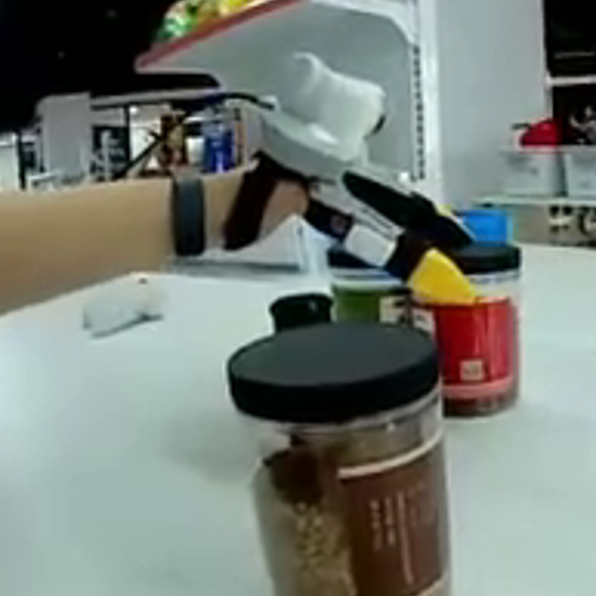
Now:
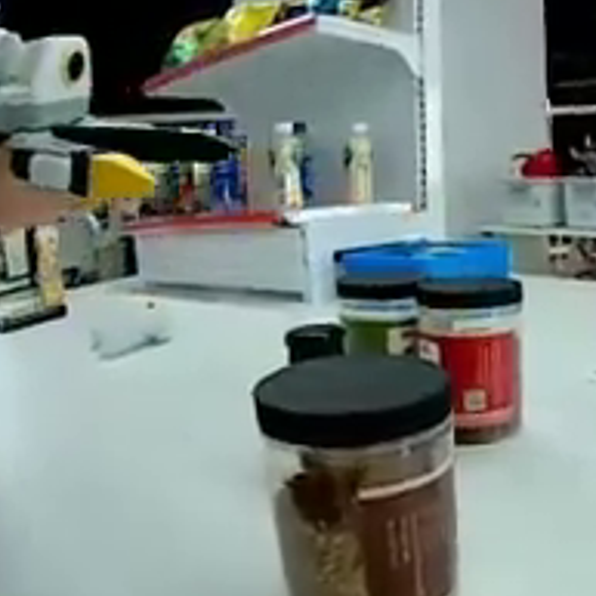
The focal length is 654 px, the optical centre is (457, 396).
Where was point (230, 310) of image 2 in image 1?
[223, 284]
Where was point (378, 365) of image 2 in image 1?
[363, 335]
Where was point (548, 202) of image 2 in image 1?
[547, 171]
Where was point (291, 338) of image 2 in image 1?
[276, 308]
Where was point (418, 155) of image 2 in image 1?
[414, 125]
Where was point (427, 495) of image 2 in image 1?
[414, 473]
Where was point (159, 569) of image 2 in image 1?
[142, 553]
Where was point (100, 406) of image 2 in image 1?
[90, 385]
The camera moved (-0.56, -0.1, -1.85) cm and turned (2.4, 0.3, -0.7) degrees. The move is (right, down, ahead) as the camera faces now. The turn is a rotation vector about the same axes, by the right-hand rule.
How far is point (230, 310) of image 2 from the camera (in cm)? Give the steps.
Same point in image 1: (223, 284)
Lens distortion: too large to triangulate
Depth by eye ≈ 113.8 cm
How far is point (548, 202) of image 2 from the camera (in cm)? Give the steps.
Same point in image 1: (547, 171)
Lens distortion: too large to triangulate
Depth by eye ≈ 286.0 cm
